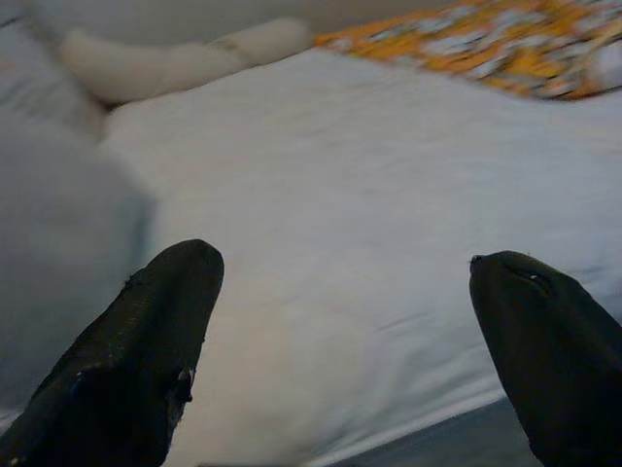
Tell me how far into the scene pixel (x=476, y=185) sits, measured from the camera. 483 mm
Does pixel (x=373, y=195) or pixel (x=555, y=339) sit farther from the camera? pixel (x=373, y=195)
Pixel (x=167, y=292) or pixel (x=271, y=224): which one is farther away from the camera? pixel (x=271, y=224)
Judging from the image, how far is pixel (x=438, y=209) from pixel (x=271, y=224)? 200 mm
Where along the depth axis is pixel (x=438, y=209), counting from the camera? 457 mm
